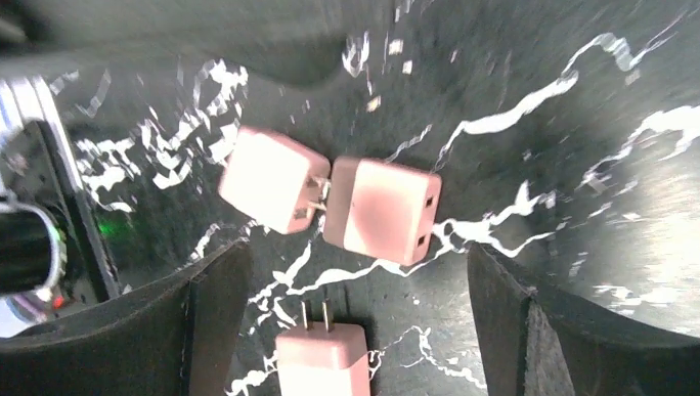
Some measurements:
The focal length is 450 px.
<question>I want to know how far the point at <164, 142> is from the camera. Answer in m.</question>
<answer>0.294 m</answer>
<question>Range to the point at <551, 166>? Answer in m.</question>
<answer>0.179 m</answer>
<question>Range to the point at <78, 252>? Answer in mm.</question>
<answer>338 mm</answer>
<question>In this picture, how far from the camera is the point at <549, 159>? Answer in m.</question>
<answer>0.180 m</answer>
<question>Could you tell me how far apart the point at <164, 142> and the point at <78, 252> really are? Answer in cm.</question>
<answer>11.8 cm</answer>
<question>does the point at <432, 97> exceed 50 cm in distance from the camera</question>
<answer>no</answer>
